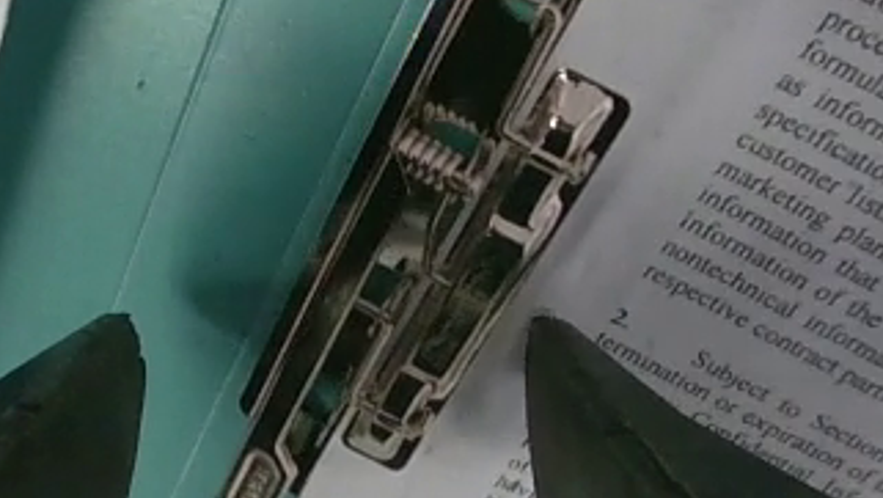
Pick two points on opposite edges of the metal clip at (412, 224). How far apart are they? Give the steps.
Physical size ≈ 2.7 cm
Edge pixels: (342, 191), (523, 277)
Size in pixels = √((523 - 342)² + (277 - 191)²) = 200 px
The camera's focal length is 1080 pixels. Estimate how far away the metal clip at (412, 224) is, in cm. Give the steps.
Distance = focal length · physical size / size in pixels = 1080 · 2.7 / 200 = 14.6 cm
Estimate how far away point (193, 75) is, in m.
0.144
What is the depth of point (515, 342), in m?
0.153
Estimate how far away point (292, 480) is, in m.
0.166
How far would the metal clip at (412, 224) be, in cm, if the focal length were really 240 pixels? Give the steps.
Distance = focal length · physical size / size in pixels = 240 · 2.7 / 200 = 3.2 cm
